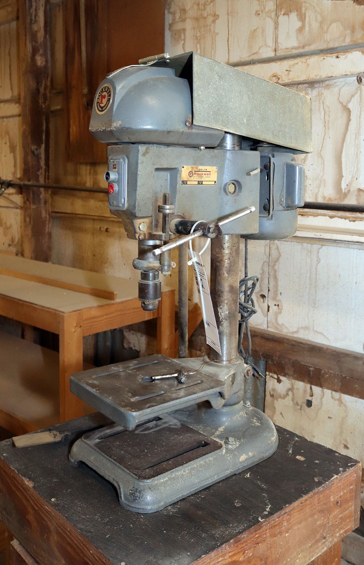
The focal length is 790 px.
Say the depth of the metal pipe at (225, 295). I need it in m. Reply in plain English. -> The scene depth at the metal pipe at (225, 295) is 1.70m.
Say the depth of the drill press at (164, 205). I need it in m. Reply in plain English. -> The scene depth at the drill press at (164, 205) is 1.54m.
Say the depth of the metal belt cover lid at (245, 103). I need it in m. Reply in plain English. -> The scene depth at the metal belt cover lid at (245, 103) is 1.59m.
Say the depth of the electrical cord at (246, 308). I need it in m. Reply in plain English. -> The scene depth at the electrical cord at (246, 308) is 1.85m.
